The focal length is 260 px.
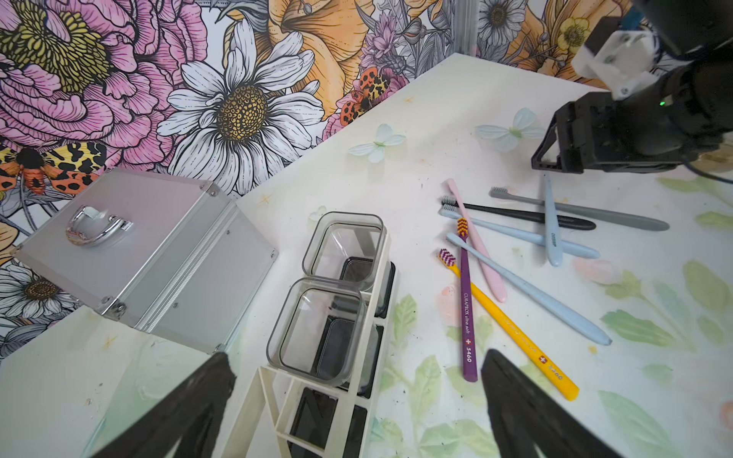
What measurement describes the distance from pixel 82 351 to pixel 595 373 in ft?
2.30

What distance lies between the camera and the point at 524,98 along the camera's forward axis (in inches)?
19.40

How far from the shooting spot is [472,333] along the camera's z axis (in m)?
0.28

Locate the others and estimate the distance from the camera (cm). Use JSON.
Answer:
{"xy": [551, 222], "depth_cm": 32.7}

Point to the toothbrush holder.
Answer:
(380, 317)

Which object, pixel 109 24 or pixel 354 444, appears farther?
pixel 109 24

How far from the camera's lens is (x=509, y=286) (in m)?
0.31

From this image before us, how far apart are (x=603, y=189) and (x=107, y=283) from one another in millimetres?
590

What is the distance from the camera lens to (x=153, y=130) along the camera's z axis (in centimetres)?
41.4

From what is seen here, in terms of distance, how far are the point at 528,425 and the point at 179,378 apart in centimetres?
42.4

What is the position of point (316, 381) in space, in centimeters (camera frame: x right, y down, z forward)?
(-3.2, 11.4, 19.5)

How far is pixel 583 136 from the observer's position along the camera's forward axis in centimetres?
25.0

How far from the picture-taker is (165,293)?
27.2 cm

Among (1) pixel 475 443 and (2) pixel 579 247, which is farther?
(2) pixel 579 247

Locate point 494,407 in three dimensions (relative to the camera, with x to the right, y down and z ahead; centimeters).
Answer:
(5.0, 6.3, 9.4)

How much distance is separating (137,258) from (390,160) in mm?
394

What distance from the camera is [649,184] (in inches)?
13.14

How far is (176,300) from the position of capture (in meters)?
0.28

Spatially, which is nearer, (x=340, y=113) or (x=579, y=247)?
(x=579, y=247)
